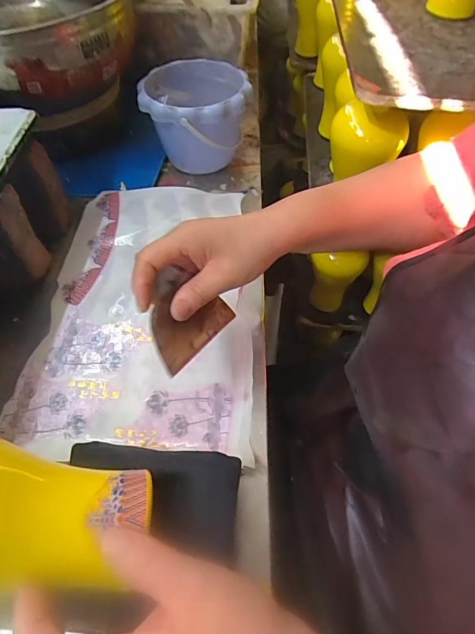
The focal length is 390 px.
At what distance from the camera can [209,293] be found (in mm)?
320

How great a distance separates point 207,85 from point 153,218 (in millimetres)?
230

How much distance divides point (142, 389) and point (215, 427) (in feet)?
0.278

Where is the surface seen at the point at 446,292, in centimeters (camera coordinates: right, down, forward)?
(12.1, -1.4, 22.4)

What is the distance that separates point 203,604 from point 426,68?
0.585 metres

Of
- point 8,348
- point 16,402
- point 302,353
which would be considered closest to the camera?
point 16,402

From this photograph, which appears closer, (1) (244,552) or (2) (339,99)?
(1) (244,552)

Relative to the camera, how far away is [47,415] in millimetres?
377

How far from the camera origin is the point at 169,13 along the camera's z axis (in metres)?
0.656

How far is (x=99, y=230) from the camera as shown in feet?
1.742

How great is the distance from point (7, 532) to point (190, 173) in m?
0.534

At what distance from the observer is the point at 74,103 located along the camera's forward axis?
1.807 ft

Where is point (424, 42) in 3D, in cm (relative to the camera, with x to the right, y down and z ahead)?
(25.1, -36.9, 52.0)

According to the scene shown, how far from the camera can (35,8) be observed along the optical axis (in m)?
0.577

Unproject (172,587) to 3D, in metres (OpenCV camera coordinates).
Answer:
(-0.033, 0.139, 0.199)

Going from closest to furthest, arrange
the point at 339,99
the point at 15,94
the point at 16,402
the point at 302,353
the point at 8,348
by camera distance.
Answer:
1. the point at 16,402
2. the point at 8,348
3. the point at 15,94
4. the point at 339,99
5. the point at 302,353

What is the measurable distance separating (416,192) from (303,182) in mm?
974

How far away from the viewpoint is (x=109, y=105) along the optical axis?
619 mm

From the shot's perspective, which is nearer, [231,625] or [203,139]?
[231,625]

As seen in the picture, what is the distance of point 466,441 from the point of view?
18.9 centimetres

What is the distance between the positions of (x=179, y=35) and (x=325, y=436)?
2.364 ft

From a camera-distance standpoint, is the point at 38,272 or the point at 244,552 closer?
the point at 244,552

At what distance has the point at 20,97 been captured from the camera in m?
0.491
